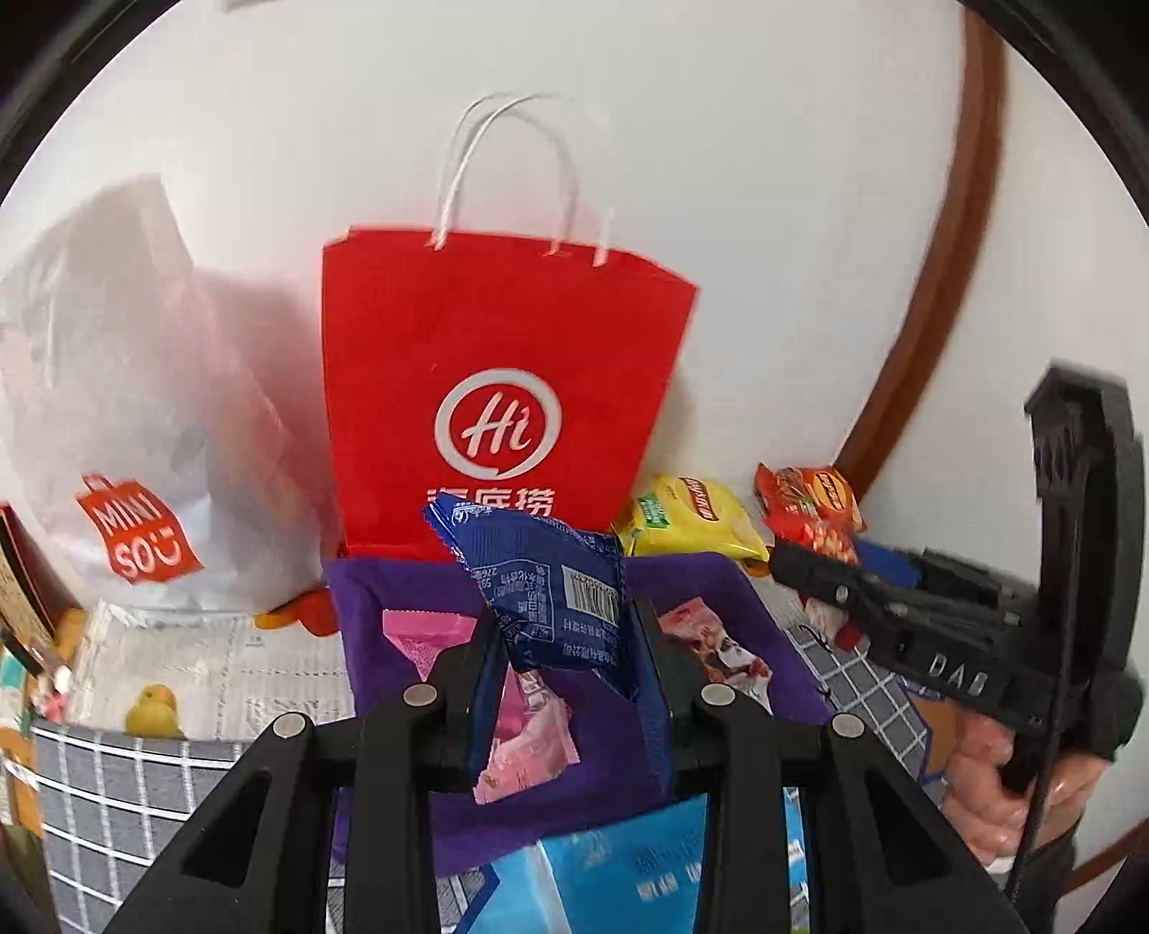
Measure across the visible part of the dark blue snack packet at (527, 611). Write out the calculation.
Actual size ≈ 3.8 cm
Edge pixels: (514, 664), (552, 519)
Apparent size = sqrt((552 - 514)^2 + (664 - 519)^2) = 150 px
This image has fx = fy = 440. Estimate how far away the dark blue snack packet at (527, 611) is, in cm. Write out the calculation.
Depth = focal length * actual size / apparent size = 440 * 3.8 / 150 = 11.1 cm
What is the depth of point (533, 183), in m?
0.268
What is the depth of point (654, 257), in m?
0.339
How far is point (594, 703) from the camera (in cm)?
29.8
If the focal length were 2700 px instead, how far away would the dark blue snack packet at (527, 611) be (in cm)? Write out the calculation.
Depth = focal length * actual size / apparent size = 2700 * 3.8 / 150 = 68.4 cm
